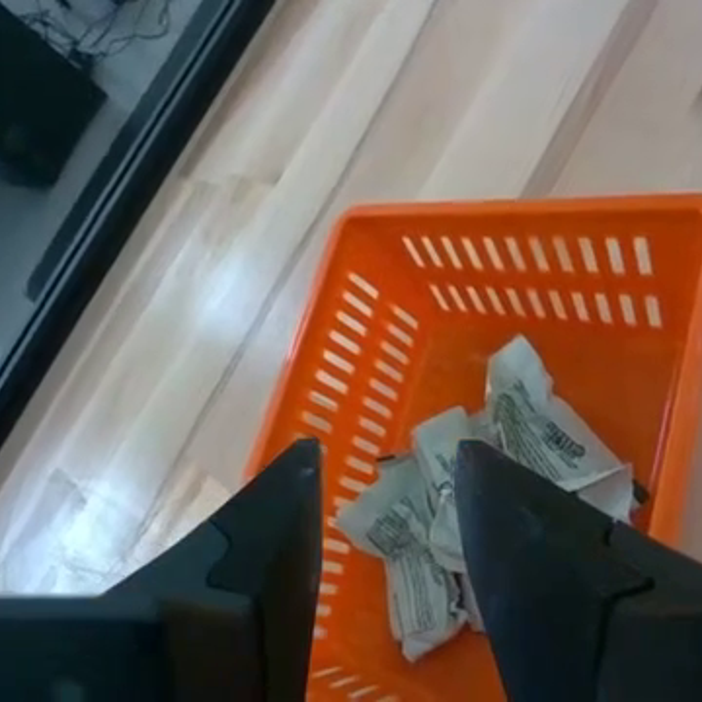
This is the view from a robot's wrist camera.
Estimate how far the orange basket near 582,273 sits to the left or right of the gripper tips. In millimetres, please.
61mm to the right
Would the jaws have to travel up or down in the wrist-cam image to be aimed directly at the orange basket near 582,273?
up
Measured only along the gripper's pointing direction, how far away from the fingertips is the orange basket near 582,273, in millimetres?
~82mm
